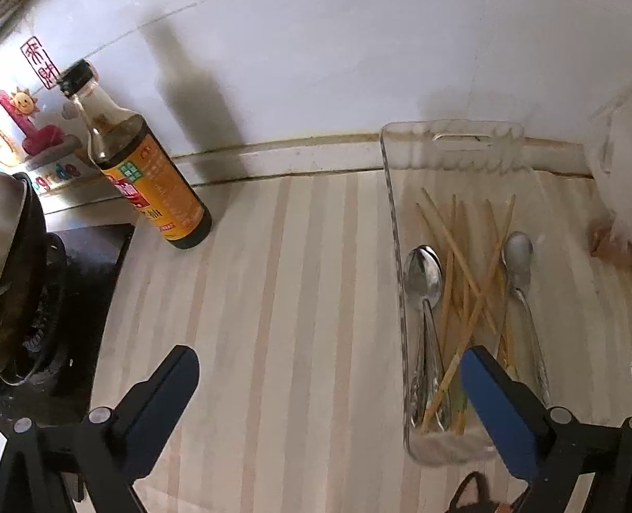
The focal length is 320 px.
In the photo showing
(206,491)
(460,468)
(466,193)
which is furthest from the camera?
(466,193)

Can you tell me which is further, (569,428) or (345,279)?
(345,279)

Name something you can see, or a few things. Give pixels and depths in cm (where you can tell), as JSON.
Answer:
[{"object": "soy sauce bottle", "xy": [144, 166], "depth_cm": 25.2}, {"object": "clear plastic tray", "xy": [390, 214]}]

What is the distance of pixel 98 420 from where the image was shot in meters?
0.063

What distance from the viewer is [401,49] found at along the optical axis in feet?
0.772

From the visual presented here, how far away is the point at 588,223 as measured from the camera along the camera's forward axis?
0.901 feet

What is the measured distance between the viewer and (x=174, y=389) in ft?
0.296

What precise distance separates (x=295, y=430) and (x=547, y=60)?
420 millimetres

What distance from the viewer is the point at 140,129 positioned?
237 mm

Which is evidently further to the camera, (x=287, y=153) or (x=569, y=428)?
(x=287, y=153)

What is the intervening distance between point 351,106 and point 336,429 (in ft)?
1.015

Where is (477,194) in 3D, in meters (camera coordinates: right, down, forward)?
(0.180, -0.070, 0.321)

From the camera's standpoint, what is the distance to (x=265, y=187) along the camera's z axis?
0.382 metres

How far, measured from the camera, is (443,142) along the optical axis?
1.051ft

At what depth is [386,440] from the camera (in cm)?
23.2

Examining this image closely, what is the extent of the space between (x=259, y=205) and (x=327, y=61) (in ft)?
0.600

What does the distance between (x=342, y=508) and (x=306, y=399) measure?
106 mm

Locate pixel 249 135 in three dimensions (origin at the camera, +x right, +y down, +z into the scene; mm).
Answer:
(-78, -141, 350)
